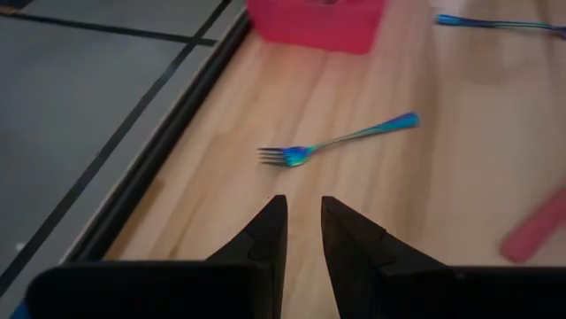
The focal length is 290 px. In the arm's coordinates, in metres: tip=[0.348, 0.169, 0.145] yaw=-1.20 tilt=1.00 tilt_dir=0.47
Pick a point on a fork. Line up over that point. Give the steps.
Fork: pixel (292, 156)
Where the gripper would land: (325, 298)
Gap right in the image ≈ -0.024 m
Gap up in the image ≈ 0.134 m
Image right, in the arm's axes = (cos(yaw), sin(yaw)) = (cos(-1.20), sin(-1.20)) = (0.362, -0.932)
Image up, in the arm's axes = (-sin(yaw), cos(yaw)) = (0.932, 0.362)
Move = gap right × image right + gap up × image up = -0.024 × (0.362, -0.932) + 0.134 × (0.932, 0.362) = (0.116, 0.071) m
New position = tip + move = (0.348, 0.169) + (0.116, 0.071) = (0.464, 0.240) m
Distance to move = √(0.116² + 0.071²) = 0.136 m
Already lined up (within 0.02 m)? 0.136 ≥ 0.02, so no
